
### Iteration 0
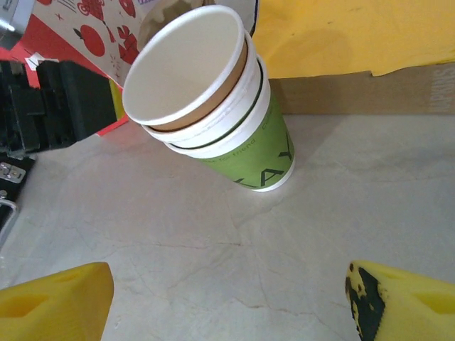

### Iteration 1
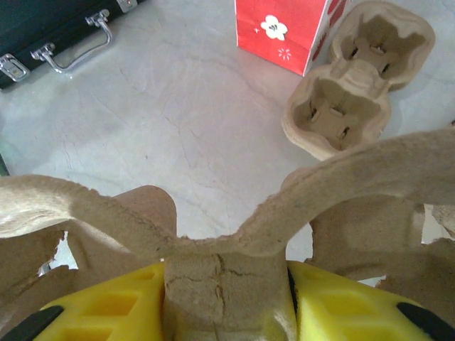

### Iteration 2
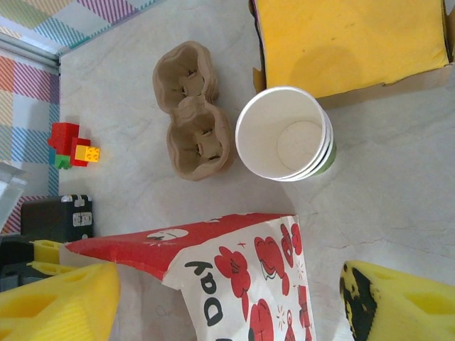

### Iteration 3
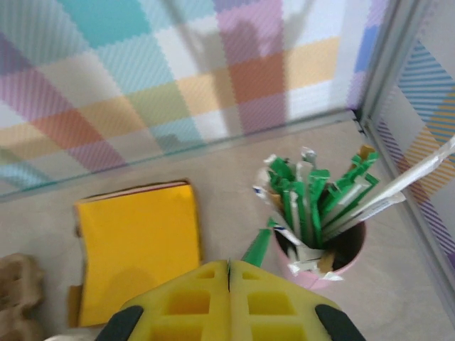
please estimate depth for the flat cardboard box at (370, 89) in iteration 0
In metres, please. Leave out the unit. 0.215
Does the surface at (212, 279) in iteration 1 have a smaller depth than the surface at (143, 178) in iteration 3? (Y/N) Y
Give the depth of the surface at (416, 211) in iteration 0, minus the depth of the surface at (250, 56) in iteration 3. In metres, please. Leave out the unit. -0.235
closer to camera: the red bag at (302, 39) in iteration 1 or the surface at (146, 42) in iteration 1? red bag at (302, 39) in iteration 1
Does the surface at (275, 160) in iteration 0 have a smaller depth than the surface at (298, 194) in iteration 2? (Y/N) Y
